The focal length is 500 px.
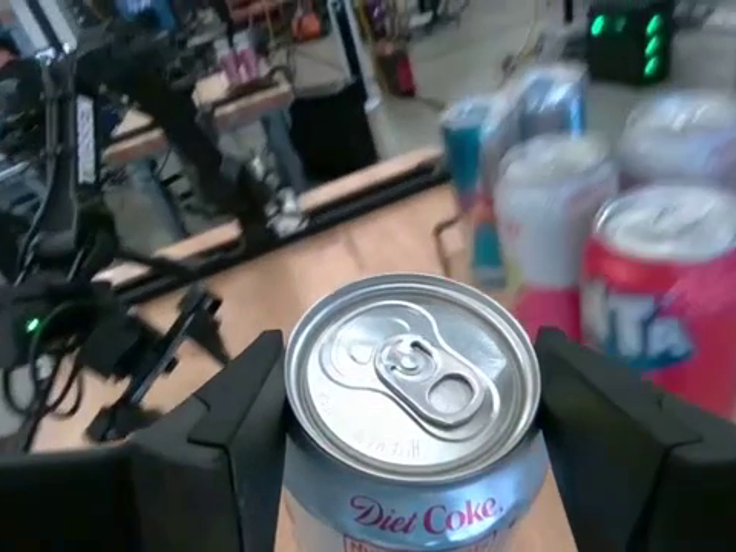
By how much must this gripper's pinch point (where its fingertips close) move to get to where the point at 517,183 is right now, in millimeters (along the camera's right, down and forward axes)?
(76, -72, 177)

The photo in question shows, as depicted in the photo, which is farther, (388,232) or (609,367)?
(388,232)

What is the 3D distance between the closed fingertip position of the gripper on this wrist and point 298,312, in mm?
626

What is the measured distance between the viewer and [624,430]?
0.08 meters

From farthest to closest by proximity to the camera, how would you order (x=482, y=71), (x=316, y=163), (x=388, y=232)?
(x=482, y=71) > (x=316, y=163) > (x=388, y=232)

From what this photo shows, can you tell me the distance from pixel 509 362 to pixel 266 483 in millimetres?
51

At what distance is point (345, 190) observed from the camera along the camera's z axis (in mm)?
1028

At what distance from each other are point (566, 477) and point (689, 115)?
0.27 m

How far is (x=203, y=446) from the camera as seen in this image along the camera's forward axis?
0.06 meters

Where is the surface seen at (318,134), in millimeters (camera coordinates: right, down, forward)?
(-283, -801, 2839)

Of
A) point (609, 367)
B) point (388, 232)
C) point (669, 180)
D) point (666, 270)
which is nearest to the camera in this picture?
point (609, 367)

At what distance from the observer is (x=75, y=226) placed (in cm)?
48.0

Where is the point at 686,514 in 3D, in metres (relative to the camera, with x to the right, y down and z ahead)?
(0.041, 0.031, 0.065)

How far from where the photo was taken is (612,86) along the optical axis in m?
3.52

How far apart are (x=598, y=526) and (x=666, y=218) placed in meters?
0.20

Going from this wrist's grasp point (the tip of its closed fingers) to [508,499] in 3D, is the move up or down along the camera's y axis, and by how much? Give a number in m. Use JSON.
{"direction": "down", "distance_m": 0.021}

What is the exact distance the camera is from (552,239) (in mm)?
278

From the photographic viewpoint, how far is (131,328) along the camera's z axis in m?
0.45

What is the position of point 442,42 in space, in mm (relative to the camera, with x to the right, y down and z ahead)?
(721, -2274, 4900)

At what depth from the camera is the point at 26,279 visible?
0.45 meters

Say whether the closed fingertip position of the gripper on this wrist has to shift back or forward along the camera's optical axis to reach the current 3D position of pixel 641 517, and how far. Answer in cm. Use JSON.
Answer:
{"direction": "back", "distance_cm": 3.5}

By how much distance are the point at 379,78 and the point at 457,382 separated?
4741 mm

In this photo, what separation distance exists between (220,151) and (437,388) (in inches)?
27.60

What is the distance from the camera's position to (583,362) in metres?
0.09

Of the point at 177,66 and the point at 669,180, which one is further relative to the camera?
the point at 177,66

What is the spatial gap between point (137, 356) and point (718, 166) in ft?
1.51
